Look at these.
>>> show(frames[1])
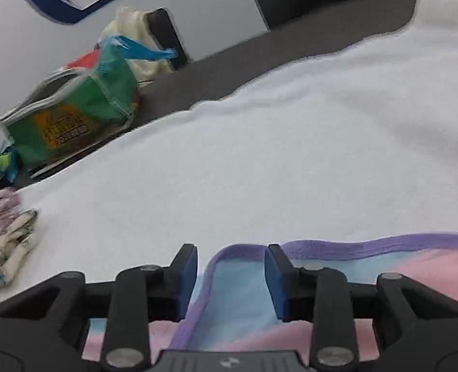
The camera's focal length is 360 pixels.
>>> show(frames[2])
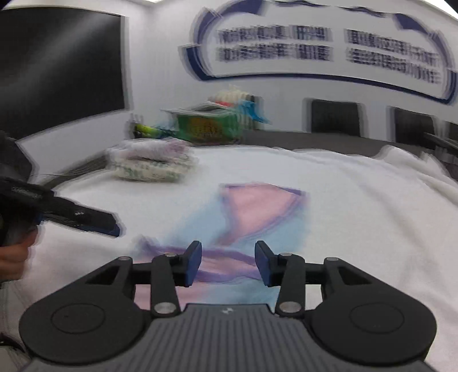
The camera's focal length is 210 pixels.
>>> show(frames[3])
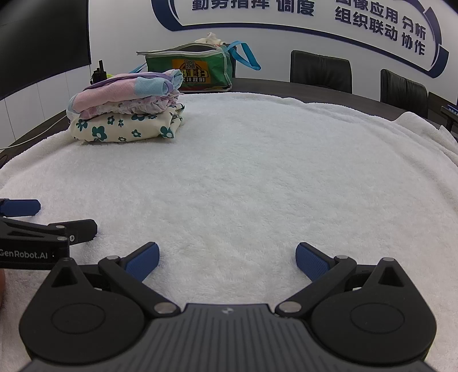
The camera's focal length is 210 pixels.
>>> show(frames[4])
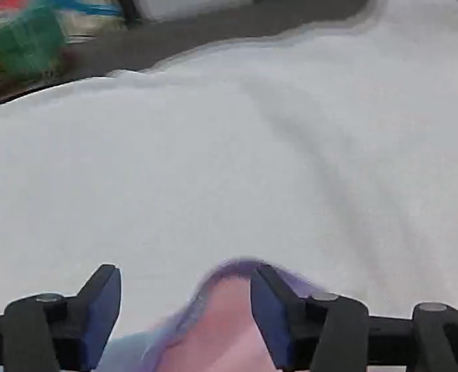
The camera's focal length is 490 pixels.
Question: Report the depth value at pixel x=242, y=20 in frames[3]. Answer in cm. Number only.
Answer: 179.3

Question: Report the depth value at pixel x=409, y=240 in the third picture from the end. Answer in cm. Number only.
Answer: 19.4

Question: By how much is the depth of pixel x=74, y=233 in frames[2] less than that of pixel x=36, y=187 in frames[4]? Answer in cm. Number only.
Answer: 8.8

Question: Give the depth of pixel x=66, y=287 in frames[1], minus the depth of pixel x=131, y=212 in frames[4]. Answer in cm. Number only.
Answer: -23.5

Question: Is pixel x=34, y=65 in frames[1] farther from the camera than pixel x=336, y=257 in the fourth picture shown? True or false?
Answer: True

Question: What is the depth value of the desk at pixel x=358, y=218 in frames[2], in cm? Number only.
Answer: 25.2

